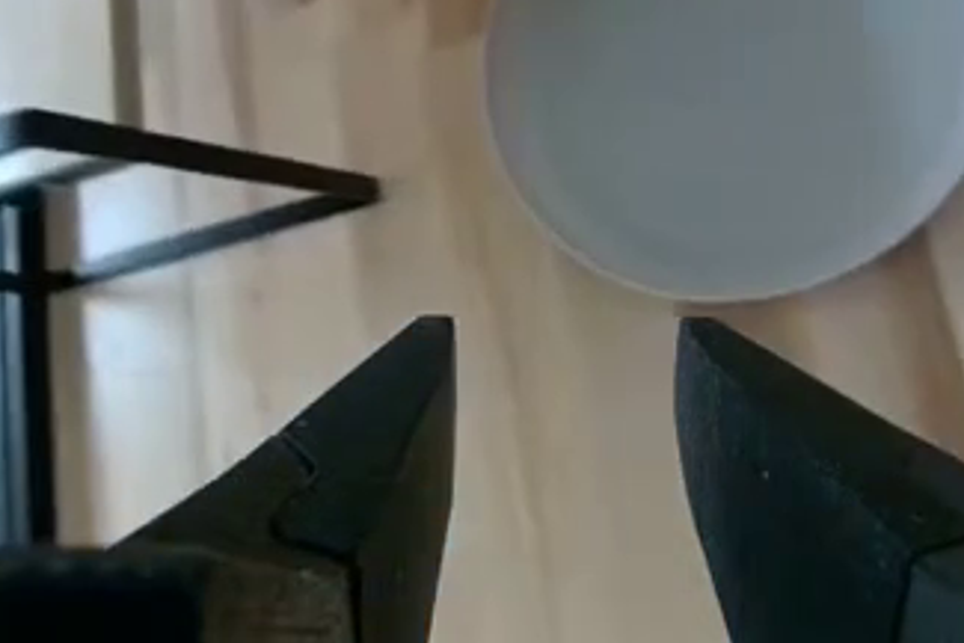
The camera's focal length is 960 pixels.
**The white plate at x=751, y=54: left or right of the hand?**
right

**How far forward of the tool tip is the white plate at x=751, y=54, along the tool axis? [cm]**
25.4

